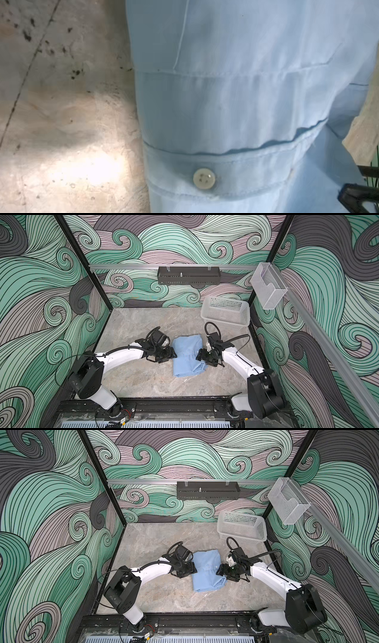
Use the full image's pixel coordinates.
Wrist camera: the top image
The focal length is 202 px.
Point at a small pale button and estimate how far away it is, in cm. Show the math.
Position in the image: (204, 177)
Edges: (193, 175), (215, 182)
Span in pixels = √((215 − 193)² + (182 − 175)²) = 23 px
Physical span ≈ 1.3 cm
Distance = focal length × physical span / span in pixels = 202 × 1.3 / 23 = 11.4 cm
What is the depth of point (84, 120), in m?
0.124
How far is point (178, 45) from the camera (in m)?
0.090
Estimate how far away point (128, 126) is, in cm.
13.9
